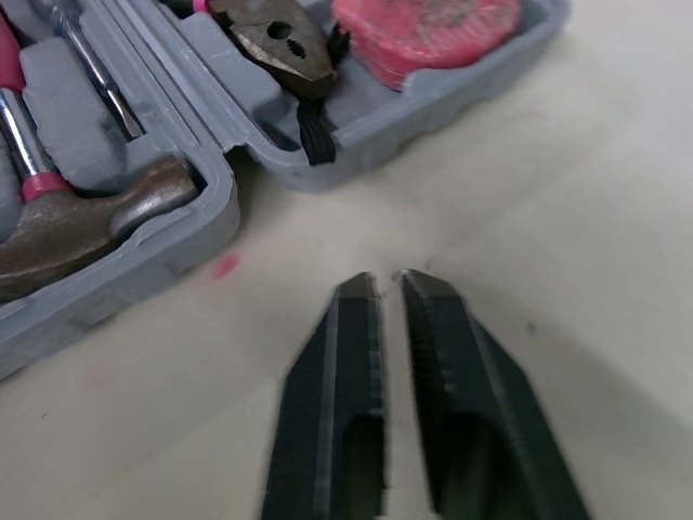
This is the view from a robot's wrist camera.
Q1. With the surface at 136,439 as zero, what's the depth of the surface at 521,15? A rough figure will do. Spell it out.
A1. Forty-three millimetres

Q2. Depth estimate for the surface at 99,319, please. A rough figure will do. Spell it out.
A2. One hundred thirteen millimetres

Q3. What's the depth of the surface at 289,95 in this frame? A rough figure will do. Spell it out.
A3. One hundred forty-two millimetres

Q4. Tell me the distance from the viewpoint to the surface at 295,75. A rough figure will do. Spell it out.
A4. One hundred forty millimetres

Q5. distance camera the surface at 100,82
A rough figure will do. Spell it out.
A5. One hundred forty-four millimetres

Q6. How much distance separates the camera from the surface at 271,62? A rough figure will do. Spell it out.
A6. One hundred forty-three millimetres

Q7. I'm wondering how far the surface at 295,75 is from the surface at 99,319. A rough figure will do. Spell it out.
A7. Ninety-six millimetres

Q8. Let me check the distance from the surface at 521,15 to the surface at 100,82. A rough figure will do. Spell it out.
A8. One hundred forty-nine millimetres

